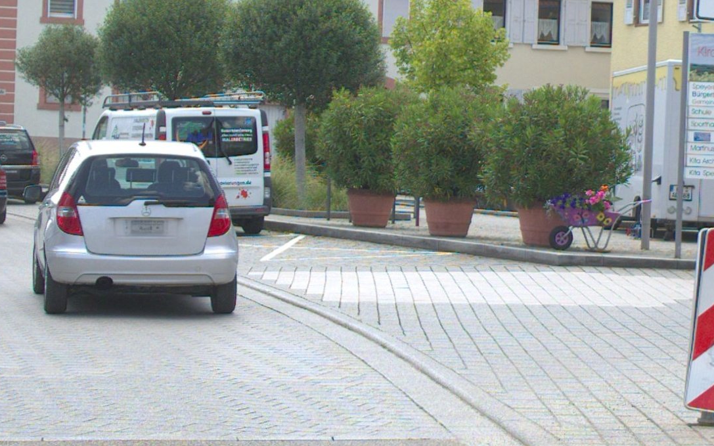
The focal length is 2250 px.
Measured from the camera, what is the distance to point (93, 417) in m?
12.9

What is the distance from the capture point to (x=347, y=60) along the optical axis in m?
40.4

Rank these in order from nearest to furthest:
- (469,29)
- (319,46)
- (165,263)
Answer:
(165,263)
(319,46)
(469,29)

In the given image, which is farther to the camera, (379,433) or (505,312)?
(505,312)

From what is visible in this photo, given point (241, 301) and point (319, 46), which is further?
point (319, 46)

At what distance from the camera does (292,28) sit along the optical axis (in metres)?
40.6

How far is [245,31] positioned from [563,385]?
90.7 feet

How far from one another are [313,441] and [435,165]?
20448 mm

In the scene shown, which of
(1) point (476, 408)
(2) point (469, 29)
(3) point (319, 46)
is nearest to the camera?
(1) point (476, 408)

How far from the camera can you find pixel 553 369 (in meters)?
15.8

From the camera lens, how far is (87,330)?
19221 millimetres

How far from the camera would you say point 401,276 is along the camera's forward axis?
25.8 metres

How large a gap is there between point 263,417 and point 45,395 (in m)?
1.70

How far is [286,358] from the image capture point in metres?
16.7

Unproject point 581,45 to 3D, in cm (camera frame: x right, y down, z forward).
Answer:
(747, -586, 7453)

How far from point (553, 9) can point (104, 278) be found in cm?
5540

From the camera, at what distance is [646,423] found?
12.7 m

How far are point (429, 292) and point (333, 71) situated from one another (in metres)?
17.7

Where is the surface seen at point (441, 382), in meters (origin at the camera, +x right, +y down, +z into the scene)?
(0.56, 1.06, 15.03)

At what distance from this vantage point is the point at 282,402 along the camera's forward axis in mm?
13916

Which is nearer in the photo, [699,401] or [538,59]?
[699,401]

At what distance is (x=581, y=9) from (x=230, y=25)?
29.4 m

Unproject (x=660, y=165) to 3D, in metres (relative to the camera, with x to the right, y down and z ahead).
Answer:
(4.90, -0.91, 36.18)
